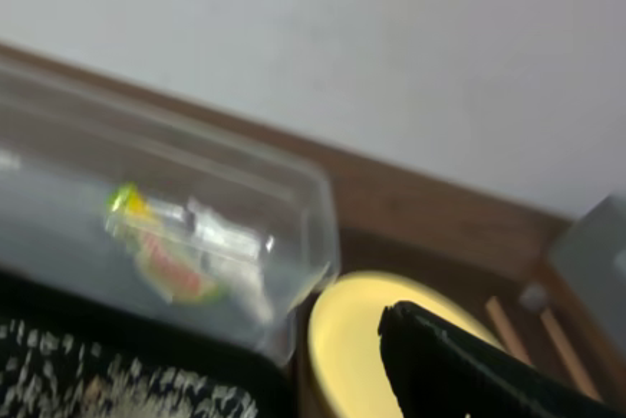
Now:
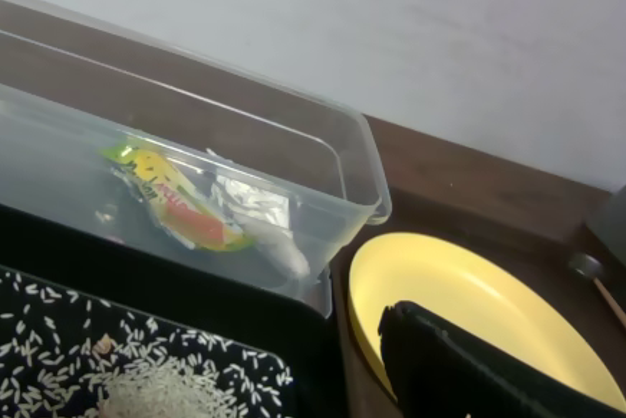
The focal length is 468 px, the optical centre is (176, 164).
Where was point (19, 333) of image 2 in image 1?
[21, 382]
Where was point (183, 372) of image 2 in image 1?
[159, 415]
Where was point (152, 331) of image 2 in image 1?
[135, 377]
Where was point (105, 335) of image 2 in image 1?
[95, 379]
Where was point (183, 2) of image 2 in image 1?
[171, 49]
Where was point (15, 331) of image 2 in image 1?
[18, 380]
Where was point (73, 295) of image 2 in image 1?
[68, 345]
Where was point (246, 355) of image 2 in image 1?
[214, 397]
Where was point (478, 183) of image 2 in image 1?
[445, 218]
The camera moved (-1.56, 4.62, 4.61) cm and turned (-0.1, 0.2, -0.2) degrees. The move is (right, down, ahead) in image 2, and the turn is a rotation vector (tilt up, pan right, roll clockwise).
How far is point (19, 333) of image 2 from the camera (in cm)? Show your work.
Same point in image 1: (21, 382)
Lens distortion: small
Corrected for the turn = (21, 382) rotated by (0.1, -0.2, 0.2) degrees = (19, 381)
Shift in y = 381 − 333 = 48 px
Pixels from centre = 381 − 164 = 217 px
Depth = (focal length × move down − pixels from centre × move ahead) / shift = (468 × 4.62 − 217 × 4.61) / 48 = (2162.16 − 1000.37) / 48 = 1161.79 / 48 = 24.2 cm
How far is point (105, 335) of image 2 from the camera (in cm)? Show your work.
Same point in image 1: (95, 379)
Lens distortion: small
Corrected for the turn = (95, 379) rotated by (0.1, -0.2, 0.2) degrees = (93, 378)
Shift in y = 378 − 335 = 43 px
Pixels from centre = 378 − 164 = 214 px
Depth = (focal length × move down − pixels from centre × move ahead) / shift = (468 × 4.62 − 214 × 4.61) / 43 = (2162.16 − 986.54) / 43 = 1175.62 / 43 = 27.3 cm
